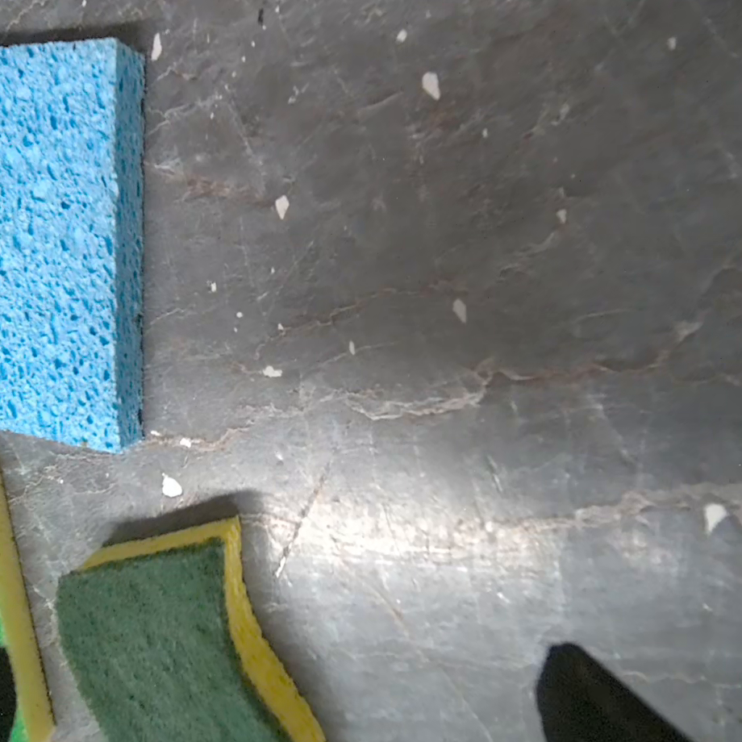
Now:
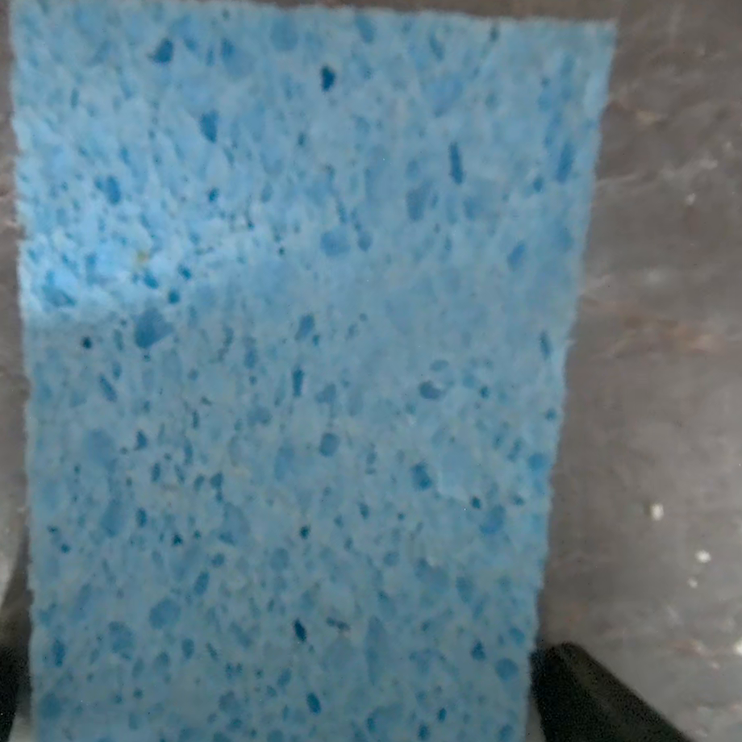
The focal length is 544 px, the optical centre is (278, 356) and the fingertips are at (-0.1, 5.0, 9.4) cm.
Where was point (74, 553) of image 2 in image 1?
out of view
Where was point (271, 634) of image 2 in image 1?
[17, 317]
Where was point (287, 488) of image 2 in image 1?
[18, 249]
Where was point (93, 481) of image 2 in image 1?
out of view
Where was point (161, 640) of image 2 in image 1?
out of view
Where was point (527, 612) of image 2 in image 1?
[108, 312]
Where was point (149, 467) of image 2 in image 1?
out of view
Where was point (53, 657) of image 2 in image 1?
out of view
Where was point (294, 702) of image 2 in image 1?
[27, 351]
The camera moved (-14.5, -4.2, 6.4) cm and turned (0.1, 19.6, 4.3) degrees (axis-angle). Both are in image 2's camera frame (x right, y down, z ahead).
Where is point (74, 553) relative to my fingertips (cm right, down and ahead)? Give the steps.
In image 1: out of view, so can't triangulate
Depth by eye: about 7.8 cm
Right of the camera: about -2.9 cm
Down from the camera: about 2.6 cm
From the fingertips = (right, down, depth) - fingertips = (-2.9, 2.6, 7.8) - (-0.1, 5.0, 9.4) = (-2.8, -2.4, -1.6) cm
Would the fingertips close on that exact spot? no
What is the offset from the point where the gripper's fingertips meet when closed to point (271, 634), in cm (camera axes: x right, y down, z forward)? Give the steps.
In image 1: (17, 317)
Lens distortion: small
Corrected for the turn = (17, 317) rotated by (-0.1, -19.6, -4.3) degrees = (-273, 341)
Parallax in x = -273 - 271 = -544 px
Pixels from centre = -273 - 278 = -551 px
Depth = (focal length * move right - pixels from centre * move ahead) / parallax = (544 * (-14.5) - (-551) * 6.4) / (-544) = (-7888 - (-3526.4)) / (-544) = -4361.6 / (-544) = 8.0 cm
Right of the camera: about -0.1 cm
Down from the camera: about 3.8 cm
From the fingertips = (right, down, depth) - fingertips = (-0.1, 3.8, 8.0) - (-0.1, 5.0, 9.4) = (0.0, -1.2, -1.4) cm
Would the fingertips close on that exact spot? maybe
